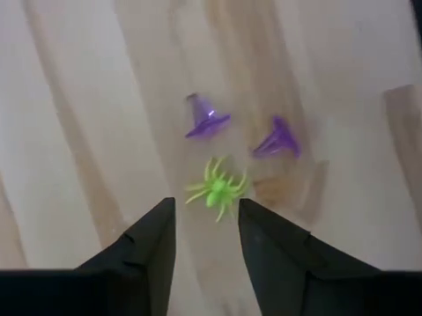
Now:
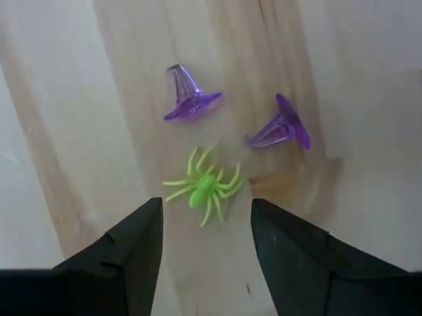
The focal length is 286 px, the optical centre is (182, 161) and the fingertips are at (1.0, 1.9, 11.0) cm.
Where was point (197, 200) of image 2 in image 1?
[213, 201]
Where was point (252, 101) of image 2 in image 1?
[254, 120]
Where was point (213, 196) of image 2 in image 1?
[226, 197]
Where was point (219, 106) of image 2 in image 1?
[229, 124]
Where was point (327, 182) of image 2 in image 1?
[316, 182]
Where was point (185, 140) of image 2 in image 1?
[202, 153]
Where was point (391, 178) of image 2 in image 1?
[366, 176]
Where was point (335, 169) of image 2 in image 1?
[322, 171]
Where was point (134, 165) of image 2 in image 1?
[161, 174]
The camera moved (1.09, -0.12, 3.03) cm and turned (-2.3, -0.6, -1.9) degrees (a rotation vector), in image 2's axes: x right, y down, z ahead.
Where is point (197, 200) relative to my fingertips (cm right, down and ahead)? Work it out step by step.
Same point in image 1: (213, 201)
Lens distortion: small
Corrected for the turn = (213, 201) rotated by (2.3, 0.6, 1.9) degrees = (215, 190)
Parallax in x = 215 − 197 = 18 px
Pixels from centre = 215 − 182 = 33 px
Depth = (focal length × move right − pixels from centre × move ahead) / parallax = (286 × 1.09 − 33 × 3.03) / 18 = (311.74 − 99.99) / 18 = 211.75 / 18 = 11.8 cm
Right of the camera = (x − centre x) × depth / focal length = (197 − 182) × 11.8 / 286 = 0.6 cm
Down from the camera = (y − centre y) × depth / focal length = (200 − 161) × 11.8 / 286 = 1.6 cm
From the fingertips = (right, down, depth) − fingertips = (0.6, 1.6, 11.8) − (1.0, 1.9, 11.0) = (-0.4, -0.3, 0.8) cm
Between the fingers? maybe
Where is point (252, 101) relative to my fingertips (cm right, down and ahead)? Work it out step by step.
Same point in image 1: (254, 120)
Lens distortion: small
Corrected for the turn = (254, 120) rotated by (2.3, 0.6, 1.9) degrees = (259, 111)
Parallax in y = 111 − 101 = 10 px
Pixels from centre = 111 − 161 = -50 px
Depth = (focal length × move down − pixels from centre × move ahead) / parallax = (286 × (-0.12) − (-50) × 3.03) / 10 = (-34.32 − (-151.5)) / 10 = 117.18 / 10 = 11.7 cm
Right of the camera = (x − centre x) × depth / focal length = (252 − 182) × 11.7 / 286 = 2.9 cm
Down from the camera = (y − centre y) × depth / focal length = (101 − 161) × 11.7 / 286 = -2.5 cm
From the fingertips = (right, down, depth) − fingertips = (2.9, -2.5, 11.7) − (1.0, 1.9, 11.0) = (1.9, -4.4, 0.7) cm
Between the fingers? no
